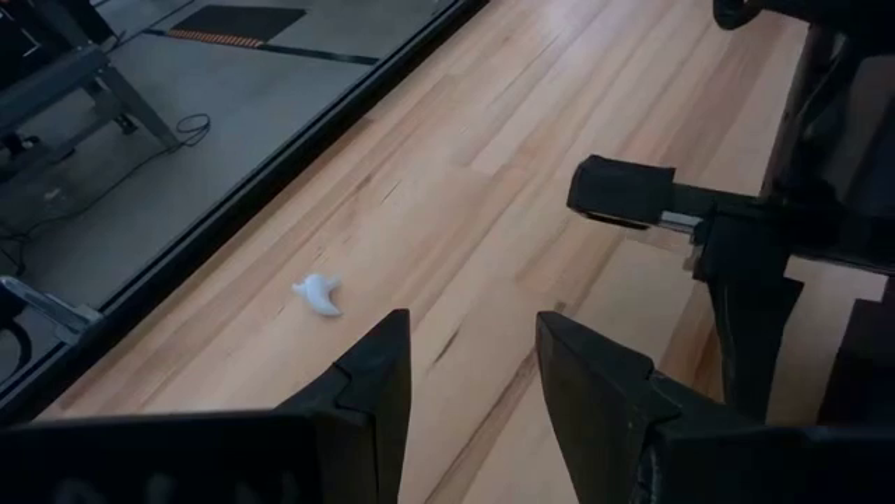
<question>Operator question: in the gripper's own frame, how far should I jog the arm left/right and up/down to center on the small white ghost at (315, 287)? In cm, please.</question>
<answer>left by 9.3 centimeters, down by 5.7 centimeters</answer>
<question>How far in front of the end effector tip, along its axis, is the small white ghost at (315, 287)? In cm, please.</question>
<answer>~15.7 centimeters</answer>
